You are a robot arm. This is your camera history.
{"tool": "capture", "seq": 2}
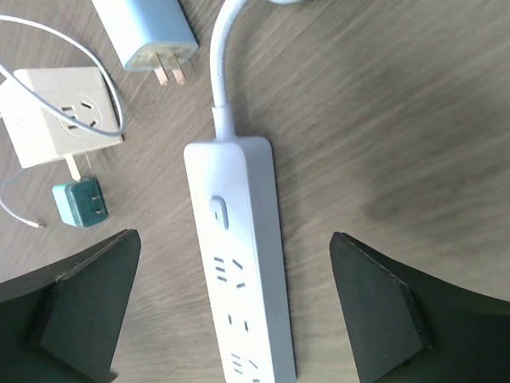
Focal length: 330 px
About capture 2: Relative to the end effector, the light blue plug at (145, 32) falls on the left.
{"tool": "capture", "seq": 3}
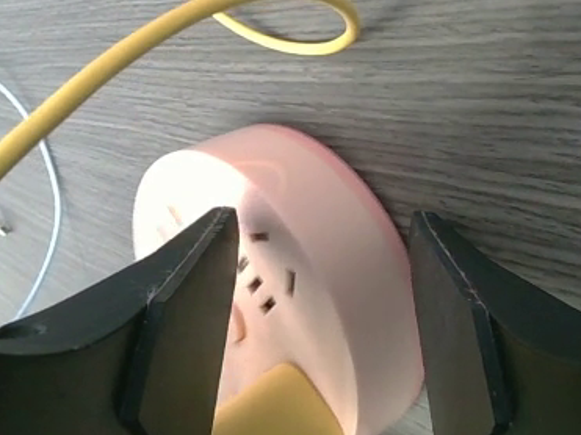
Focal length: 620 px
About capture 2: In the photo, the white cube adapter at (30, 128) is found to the left of the gripper.
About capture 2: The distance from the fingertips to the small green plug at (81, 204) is twenty centimetres.
